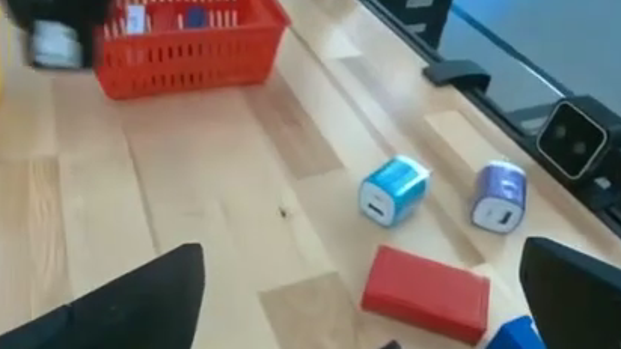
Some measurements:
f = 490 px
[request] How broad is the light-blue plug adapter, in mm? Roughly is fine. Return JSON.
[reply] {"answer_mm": 45}
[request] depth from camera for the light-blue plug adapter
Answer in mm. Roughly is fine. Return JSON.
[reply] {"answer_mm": 286}
